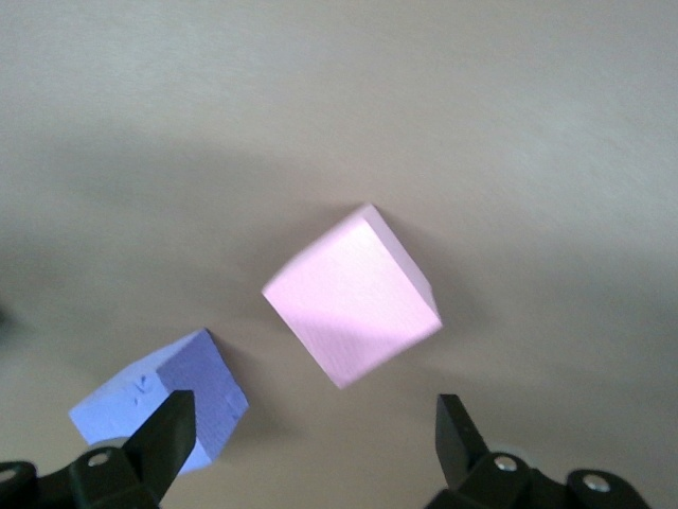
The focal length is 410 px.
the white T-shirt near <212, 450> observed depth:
No white T-shirt visible.
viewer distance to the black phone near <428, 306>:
Black phone not visible.
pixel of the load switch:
Not found.
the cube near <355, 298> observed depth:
18 centimeters.
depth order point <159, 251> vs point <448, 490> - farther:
Point <159, 251>.
